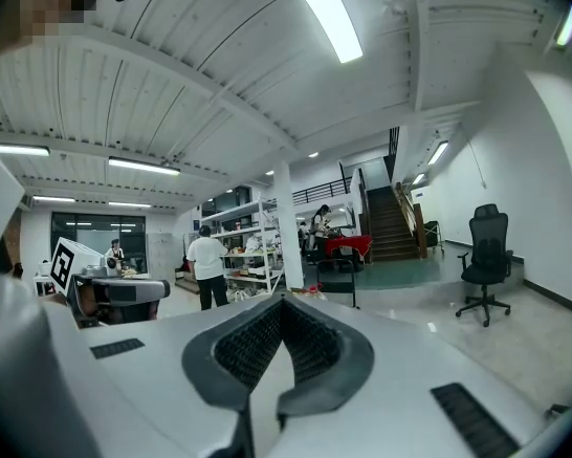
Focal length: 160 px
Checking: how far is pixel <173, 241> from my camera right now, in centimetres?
536.7 centimetres
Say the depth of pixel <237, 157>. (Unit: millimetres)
2925 millimetres
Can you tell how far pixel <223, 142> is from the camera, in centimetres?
232.8 centimetres
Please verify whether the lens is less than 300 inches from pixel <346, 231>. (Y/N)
Y
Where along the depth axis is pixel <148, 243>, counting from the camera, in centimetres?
456.0 centimetres
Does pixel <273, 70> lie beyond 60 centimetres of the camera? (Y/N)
Y
